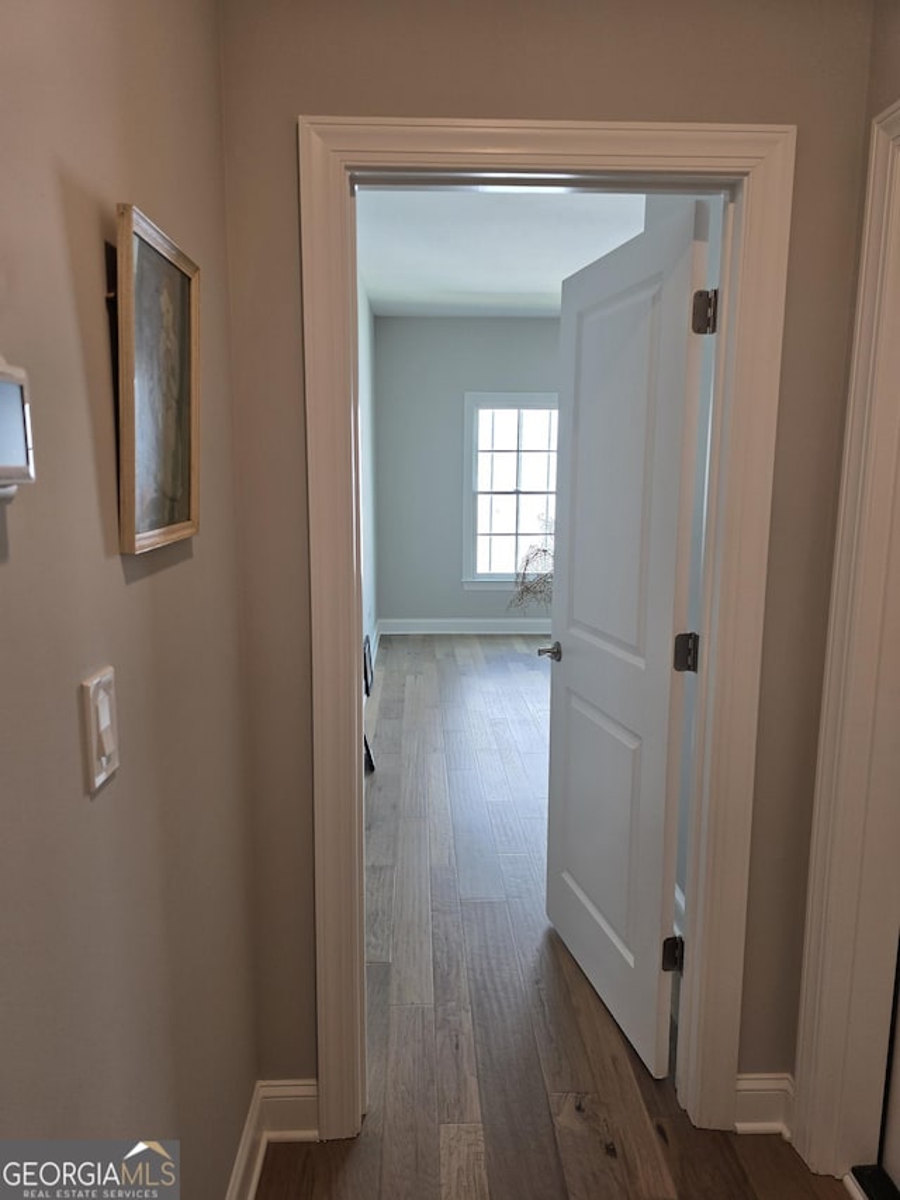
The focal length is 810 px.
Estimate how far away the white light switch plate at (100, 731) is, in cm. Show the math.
Edge pixels: (96, 672), (102, 789)
Real size ~ 13.3 cm
Apparent size = sqrt((102 - 96)**2 + (789 - 672)**2) = 117 px
Depth = focal length * real size / apparent size = 810 * 13.3 / 117 = 92.1 cm
